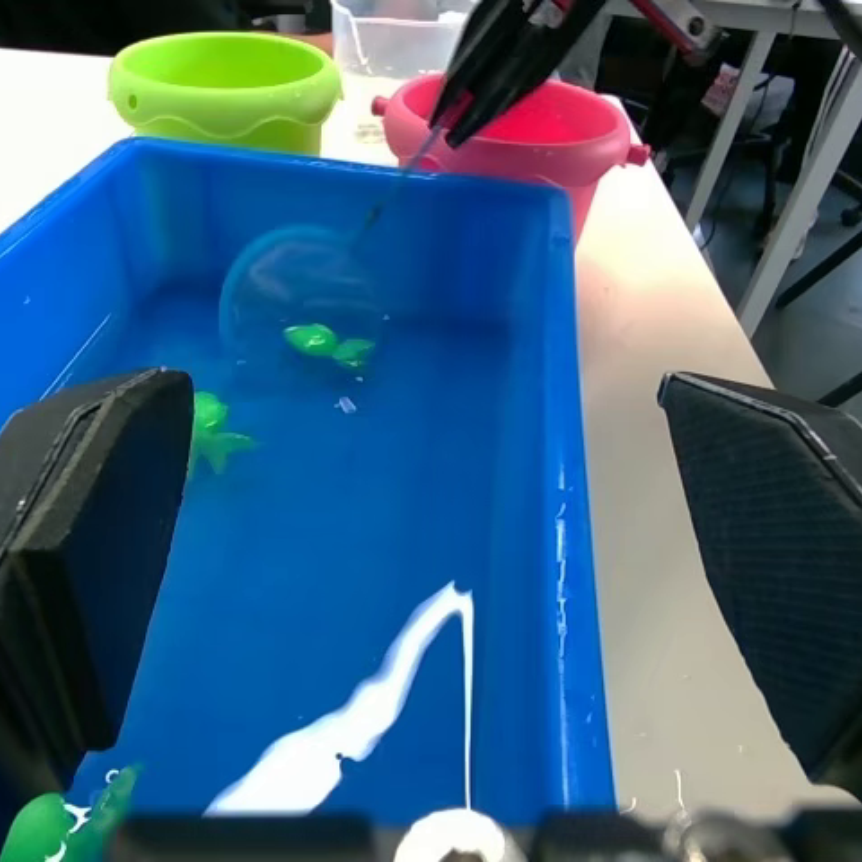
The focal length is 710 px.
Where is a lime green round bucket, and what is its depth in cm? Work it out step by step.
Position in the image: (228, 103)
Edges: (110, 72), (336, 100)
Size in the image = sqrt((336 - 110)^2 + (100 - 72)^2) = 228 px
True size ≈ 10.8 cm
Distance from the camera = focal length * true size / size in the image = 710 * 10.8 / 228 = 33.6 cm
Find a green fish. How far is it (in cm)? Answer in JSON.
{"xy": [212, 444], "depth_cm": 24.8}
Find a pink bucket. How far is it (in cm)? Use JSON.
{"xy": [552, 130], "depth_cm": 35.4}
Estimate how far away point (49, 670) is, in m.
0.061
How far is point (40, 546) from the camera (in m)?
0.056
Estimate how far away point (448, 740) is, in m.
0.177
